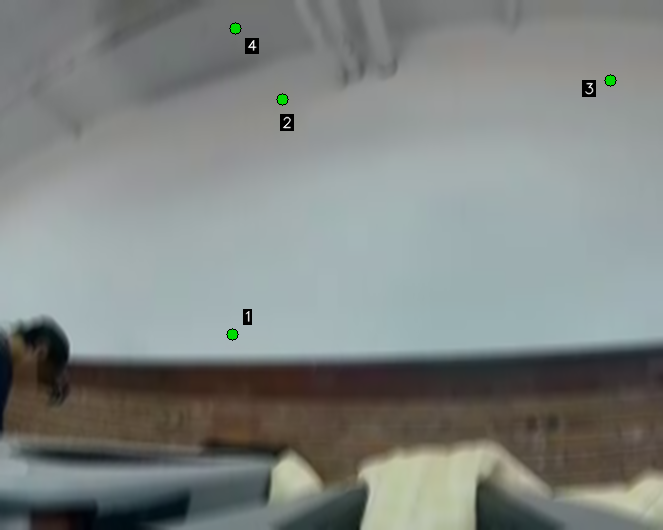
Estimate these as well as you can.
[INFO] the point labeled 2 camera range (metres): 1.9
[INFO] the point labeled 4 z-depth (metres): 1.9
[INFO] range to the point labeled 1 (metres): 1.4
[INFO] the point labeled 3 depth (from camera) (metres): 1.3
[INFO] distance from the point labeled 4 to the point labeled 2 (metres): 0.5
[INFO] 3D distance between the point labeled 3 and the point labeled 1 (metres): 1.9
